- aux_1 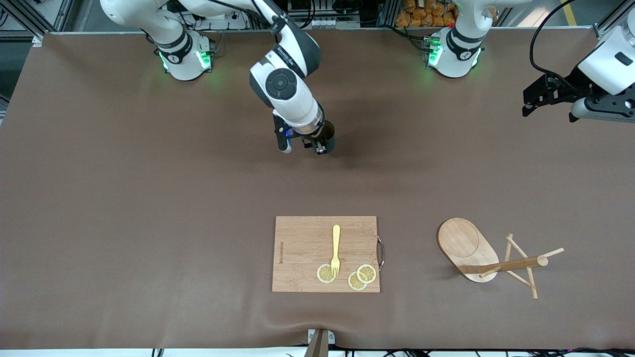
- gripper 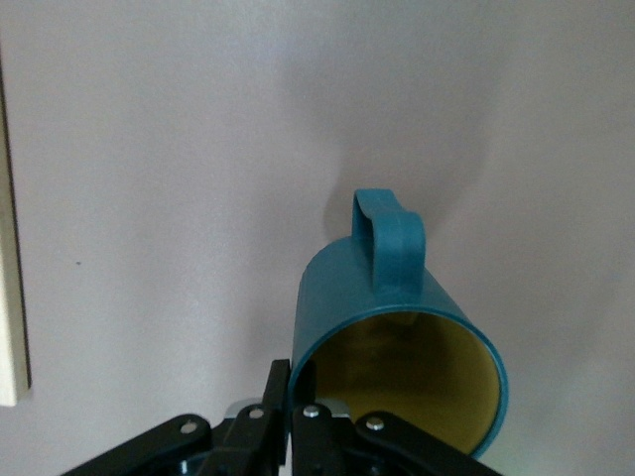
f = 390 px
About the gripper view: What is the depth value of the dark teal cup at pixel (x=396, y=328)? Around 22.3 cm.
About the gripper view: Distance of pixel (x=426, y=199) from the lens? About 26.2 cm from the camera.
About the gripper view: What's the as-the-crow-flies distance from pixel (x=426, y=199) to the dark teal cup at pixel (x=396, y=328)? I'd say 9.2 cm.
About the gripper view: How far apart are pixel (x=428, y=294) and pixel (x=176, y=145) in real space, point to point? Roughly 18.7 cm.
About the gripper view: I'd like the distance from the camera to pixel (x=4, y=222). It's about 25.1 cm away.
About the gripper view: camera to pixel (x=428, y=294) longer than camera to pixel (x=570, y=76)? no
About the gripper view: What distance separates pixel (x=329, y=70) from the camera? Depth: 23.1 cm.
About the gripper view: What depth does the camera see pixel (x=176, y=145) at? 24.4 cm.
